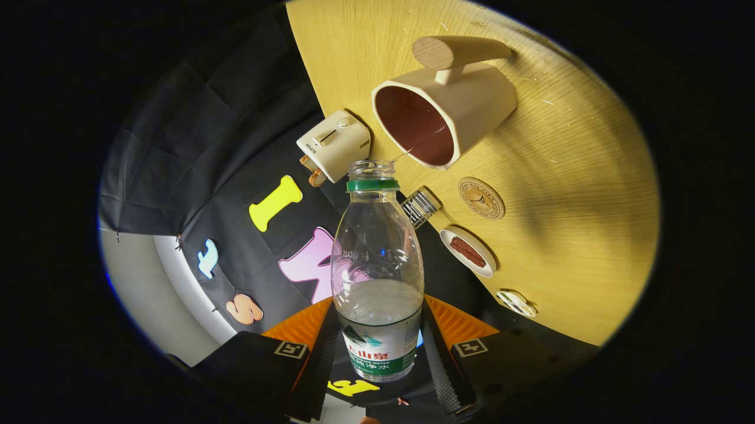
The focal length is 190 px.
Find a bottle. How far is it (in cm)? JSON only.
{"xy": [376, 259], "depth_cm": 10.1}
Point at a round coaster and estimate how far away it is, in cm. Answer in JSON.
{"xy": [481, 198], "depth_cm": 29.0}
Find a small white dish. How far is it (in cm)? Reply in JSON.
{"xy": [452, 231], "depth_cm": 45.5}
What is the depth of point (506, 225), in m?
0.282
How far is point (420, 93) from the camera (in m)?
0.077
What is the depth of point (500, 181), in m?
0.221
